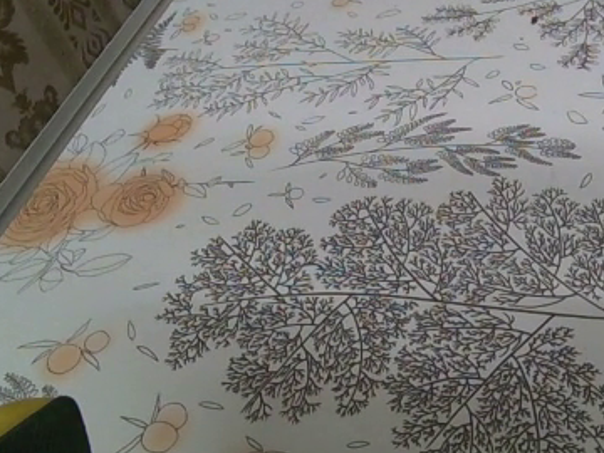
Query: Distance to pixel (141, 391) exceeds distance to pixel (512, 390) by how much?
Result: Roughly 3.3 centimetres farther from the camera.
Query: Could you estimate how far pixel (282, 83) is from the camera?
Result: Roughly 28.9 centimetres from the viewpoint.
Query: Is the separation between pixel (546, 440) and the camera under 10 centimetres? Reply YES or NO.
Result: NO.
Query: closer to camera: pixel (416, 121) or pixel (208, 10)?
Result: Pixel (416, 121) is the nearer one.
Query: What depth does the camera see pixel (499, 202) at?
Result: Close to 21.5 centimetres.
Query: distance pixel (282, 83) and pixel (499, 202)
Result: About 11.8 centimetres, straight-line.
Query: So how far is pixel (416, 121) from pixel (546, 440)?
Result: About 13.1 centimetres, straight-line.
